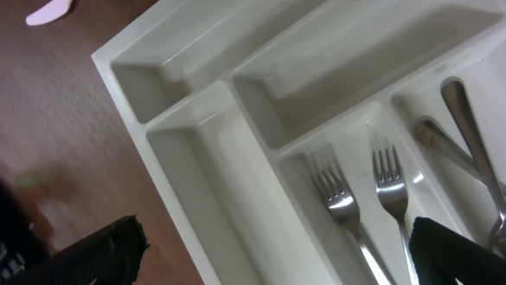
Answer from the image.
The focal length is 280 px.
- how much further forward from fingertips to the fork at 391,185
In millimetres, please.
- Roughly 139 mm ahead of the tips.
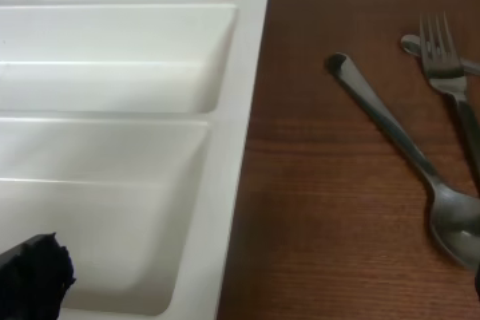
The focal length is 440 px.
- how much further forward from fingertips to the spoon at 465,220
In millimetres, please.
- Roughly 109 mm ahead of the tips.
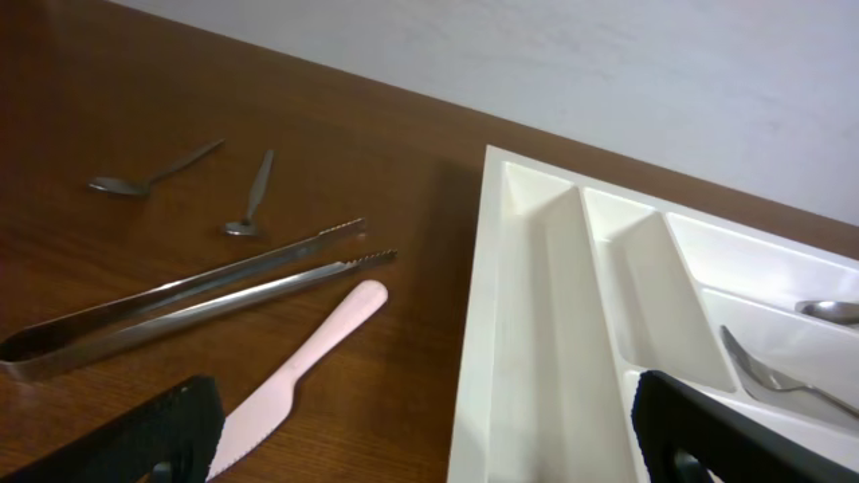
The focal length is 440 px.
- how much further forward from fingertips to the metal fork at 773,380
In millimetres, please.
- Roughly 187 mm ahead of the tips.
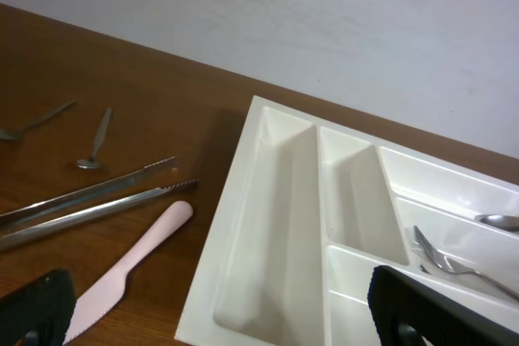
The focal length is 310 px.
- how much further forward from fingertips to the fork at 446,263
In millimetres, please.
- Roughly 193 mm ahead of the tips.
